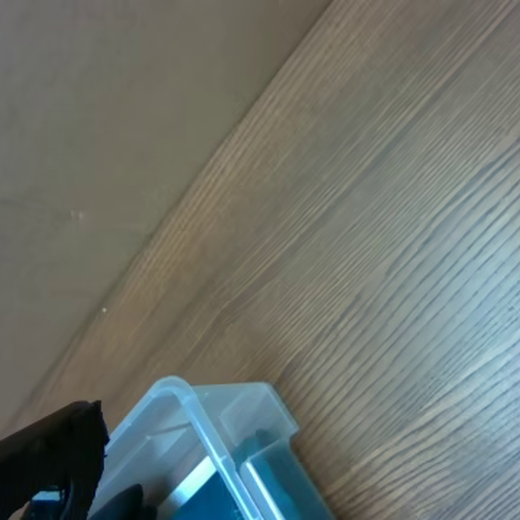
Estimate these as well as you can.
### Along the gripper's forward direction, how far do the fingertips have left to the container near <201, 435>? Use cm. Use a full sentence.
The container near <201, 435> lies ahead of the gripper tips, along the gripper axis, by 20.5 cm.

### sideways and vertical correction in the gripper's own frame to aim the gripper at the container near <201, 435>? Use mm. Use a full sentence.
In the gripper's frame, pointing the fingers straight at the container near <201, 435> calls for a shift of 96 mm left and 210 mm down.

